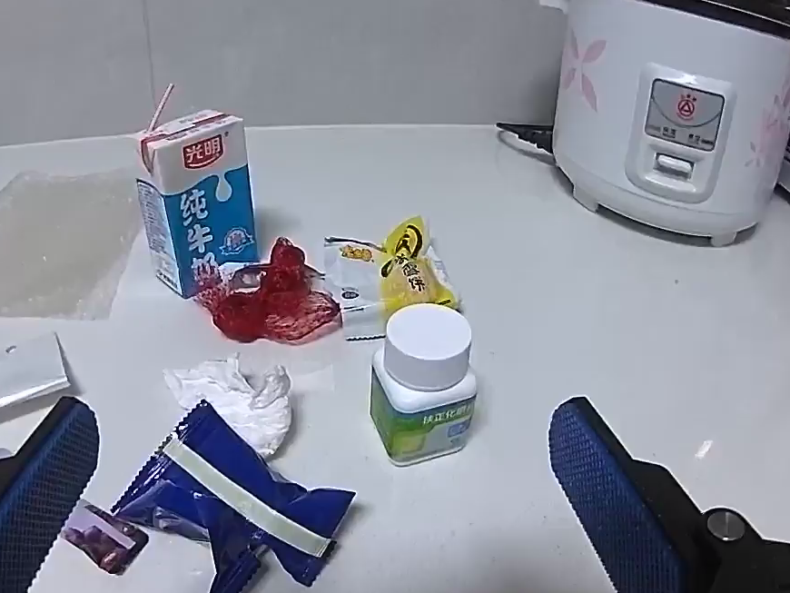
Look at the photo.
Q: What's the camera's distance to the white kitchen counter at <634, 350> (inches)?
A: 12.1 inches, roughly.
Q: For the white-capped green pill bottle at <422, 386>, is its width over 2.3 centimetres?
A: yes
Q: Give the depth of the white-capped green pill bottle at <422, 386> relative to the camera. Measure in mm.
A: Roughly 225 millimetres.
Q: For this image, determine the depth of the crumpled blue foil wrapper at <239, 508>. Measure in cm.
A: The crumpled blue foil wrapper at <239, 508> sits about 20.0 centimetres away.
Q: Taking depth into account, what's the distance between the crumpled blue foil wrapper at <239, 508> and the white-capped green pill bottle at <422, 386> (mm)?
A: Straight line: 89 millimetres.
